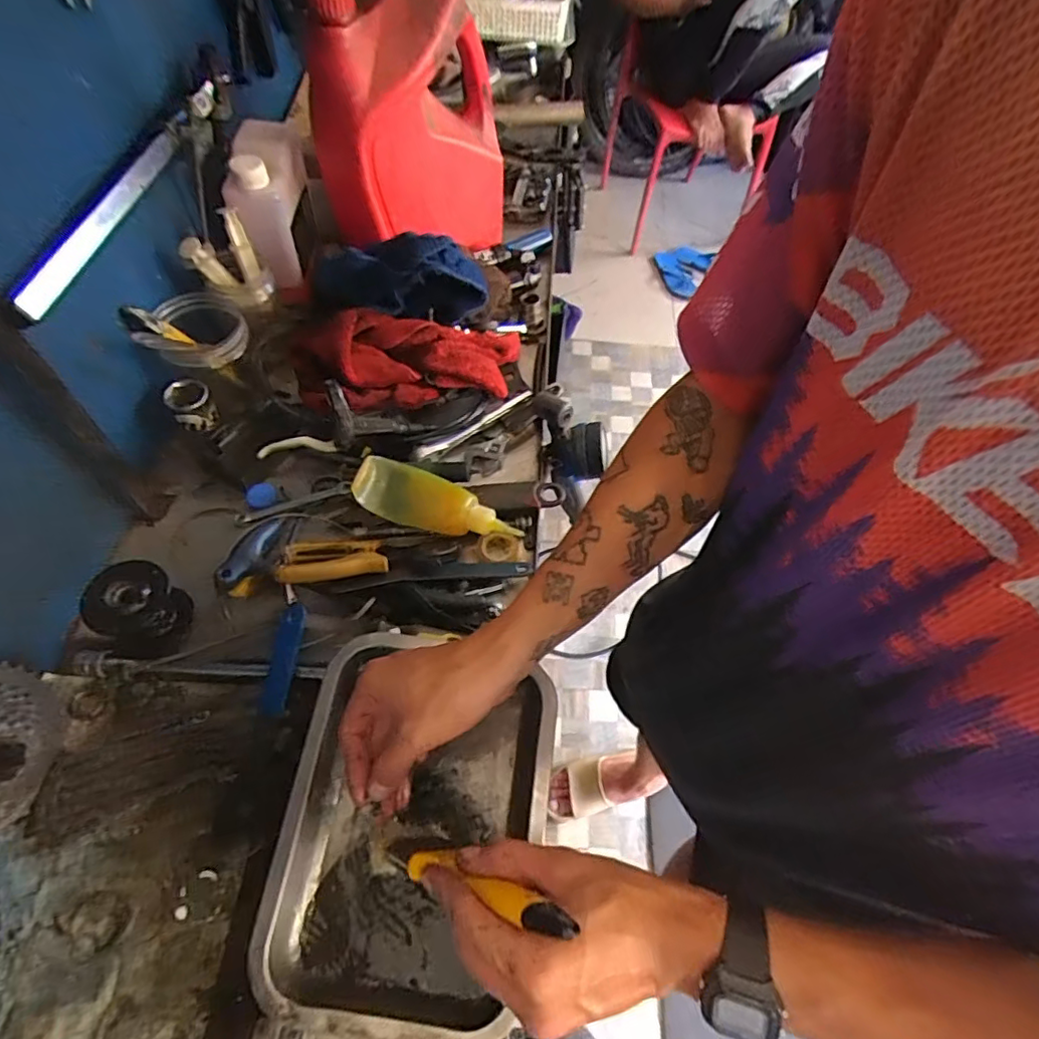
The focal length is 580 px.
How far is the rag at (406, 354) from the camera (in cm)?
65.4
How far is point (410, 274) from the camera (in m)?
0.610
